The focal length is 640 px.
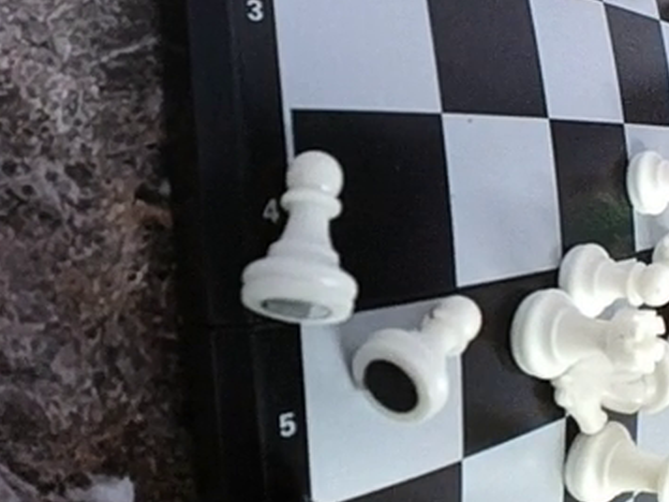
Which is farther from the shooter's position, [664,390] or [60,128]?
[664,390]

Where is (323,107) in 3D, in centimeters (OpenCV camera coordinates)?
(-0.2, -2.3, 10.1)

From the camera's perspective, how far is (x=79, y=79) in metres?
0.096

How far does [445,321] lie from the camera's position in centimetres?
10.7

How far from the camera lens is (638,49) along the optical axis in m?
0.155

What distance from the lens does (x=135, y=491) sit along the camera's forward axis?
10.0 cm

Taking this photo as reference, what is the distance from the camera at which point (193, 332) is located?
10.6 cm

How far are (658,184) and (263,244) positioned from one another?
105 millimetres

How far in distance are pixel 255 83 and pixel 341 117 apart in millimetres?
16

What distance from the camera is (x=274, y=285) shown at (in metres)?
0.087

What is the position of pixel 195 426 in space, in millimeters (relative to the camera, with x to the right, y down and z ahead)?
(-23, 30, 106)

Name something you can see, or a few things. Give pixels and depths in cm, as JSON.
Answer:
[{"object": "standing white pawn", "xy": [302, 242], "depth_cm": 9.0}]

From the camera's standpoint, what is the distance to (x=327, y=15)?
10.2cm

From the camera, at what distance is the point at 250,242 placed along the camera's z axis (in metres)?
0.093

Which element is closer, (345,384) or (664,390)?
(345,384)

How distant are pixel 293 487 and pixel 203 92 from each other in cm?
6.3

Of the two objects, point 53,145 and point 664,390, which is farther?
point 664,390

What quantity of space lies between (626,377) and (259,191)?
0.295 feet
